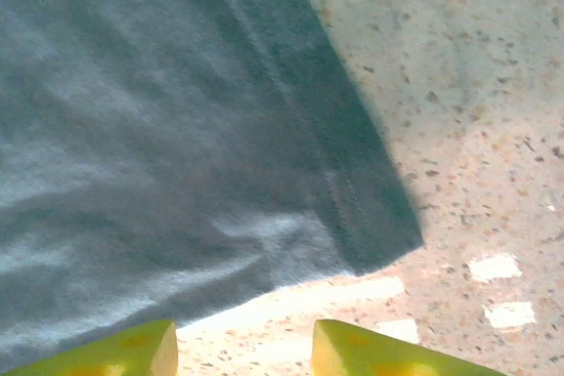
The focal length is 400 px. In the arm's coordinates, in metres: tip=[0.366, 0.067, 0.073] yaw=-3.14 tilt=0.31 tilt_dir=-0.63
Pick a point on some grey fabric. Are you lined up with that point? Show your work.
Grey fabric: pixel (144, 142)
Going straight down, the gripper lands at: (284, 238)
Error right in the picture ≈ -0.054 m
Error up in the picture ≈ 0.035 m
Picture right, in the arm's axes = (cos(yaw), sin(yaw)) = (cos(-3.14), sin(-3.14)) = (-1.000, -0.002)
Picture up, in the arm's axes = (-sin(yaw), cos(yaw)) = (0.002, -1.000)
Move = error right × picture right + error up × picture up = -0.054 × (-1.000, -0.002) + 0.035 × (0.002, -1.000) = (0.054, -0.035) m
New position = tip + move = (0.366, 0.067) + (0.054, -0.035) = (0.420, 0.032) m
Length of the move = √(0.054² + (-0.035)²) = 0.064 m
Lined up (within 0.02 m)? 0.064 ≥ 0.02, so no
